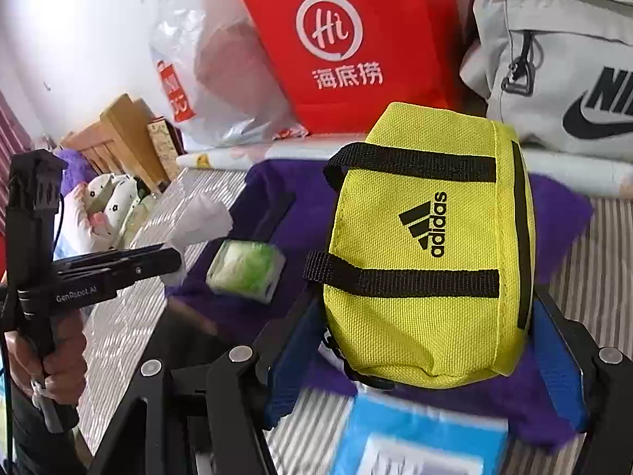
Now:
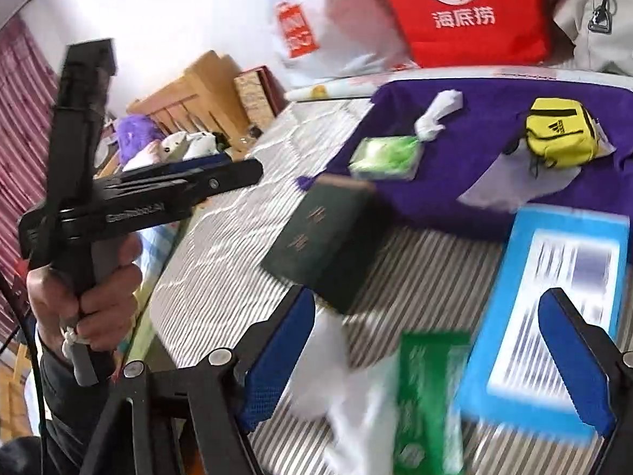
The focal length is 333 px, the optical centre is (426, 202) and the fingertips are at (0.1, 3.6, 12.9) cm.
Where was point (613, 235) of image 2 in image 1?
[476, 447]
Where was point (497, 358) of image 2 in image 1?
out of view
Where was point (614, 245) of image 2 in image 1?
[476, 463]
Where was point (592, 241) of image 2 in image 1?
[444, 456]
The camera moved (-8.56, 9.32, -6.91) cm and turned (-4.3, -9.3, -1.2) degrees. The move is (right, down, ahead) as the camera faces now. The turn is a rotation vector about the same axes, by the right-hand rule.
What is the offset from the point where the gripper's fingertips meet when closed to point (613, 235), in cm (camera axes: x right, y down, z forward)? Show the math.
In image 1: (476, 447)
Lens distortion: too large to triangulate
Estimated depth ≈ 20.7 cm
Right of the camera ≈ 13.2 cm
Down from the camera ≈ 2.3 cm
From the fingertips = (right, down, depth) − fingertips = (13.2, 2.3, 20.7) − (0.1, 3.6, 12.9) = (13.1, -1.3, 7.8) cm
Between the fingers? no
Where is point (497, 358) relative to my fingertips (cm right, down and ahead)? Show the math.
In image 1: out of view, so can't triangulate
Estimated depth ≈ 18.2 cm
Right of the camera ≈ 4.3 cm
Down from the camera ≈ 9.5 cm
From the fingertips = (right, down, depth) − fingertips = (4.3, 9.5, 18.2) − (0.1, 3.6, 12.9) = (4.2, 5.9, 5.3) cm
Between the fingers? no
